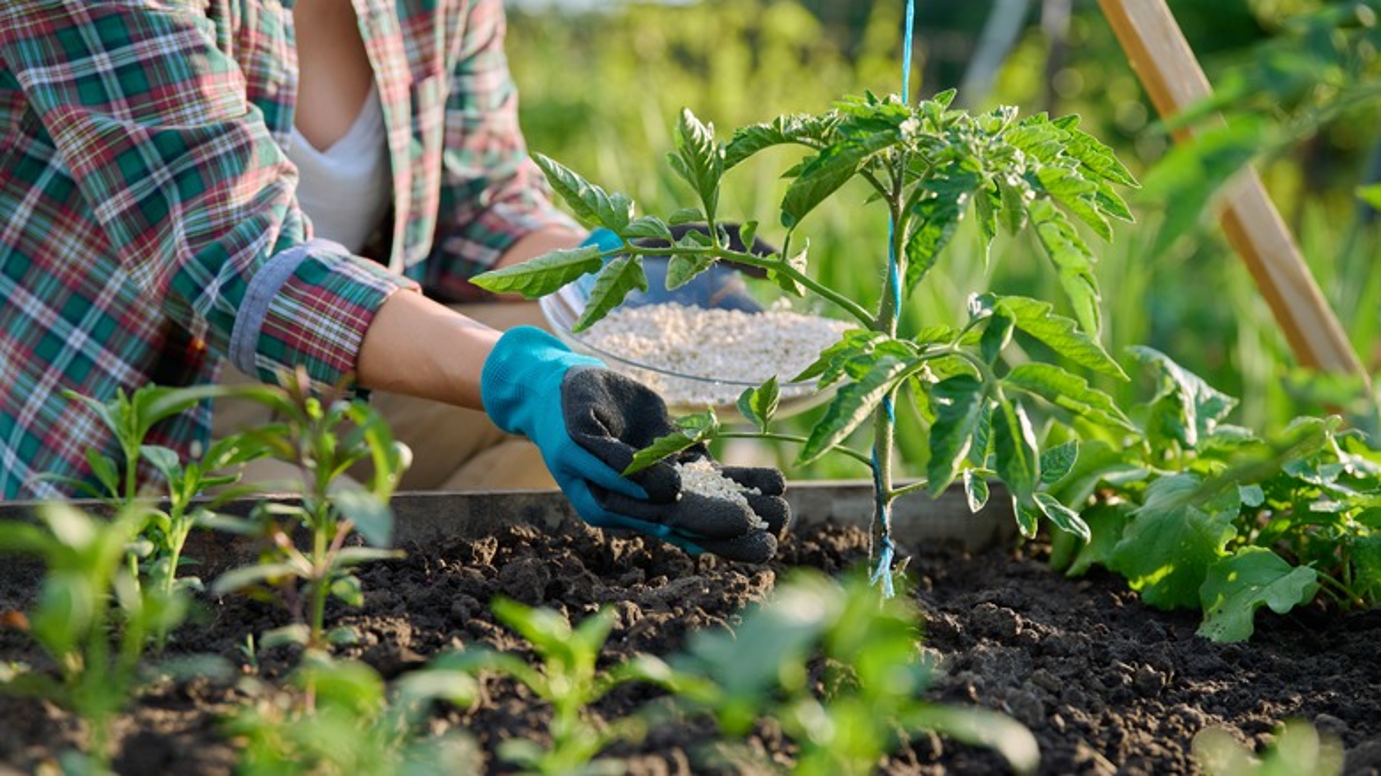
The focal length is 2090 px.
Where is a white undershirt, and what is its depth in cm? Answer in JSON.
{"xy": [346, 178], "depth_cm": 159.5}
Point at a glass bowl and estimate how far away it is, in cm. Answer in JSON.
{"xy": [664, 378], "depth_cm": 141.6}
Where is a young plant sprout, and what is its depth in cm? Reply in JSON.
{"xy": [923, 224], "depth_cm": 110.4}
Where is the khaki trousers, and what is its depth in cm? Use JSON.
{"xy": [425, 429], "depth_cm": 172.7}
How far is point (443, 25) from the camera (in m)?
1.61
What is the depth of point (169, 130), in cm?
138.7
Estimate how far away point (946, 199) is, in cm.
108.9
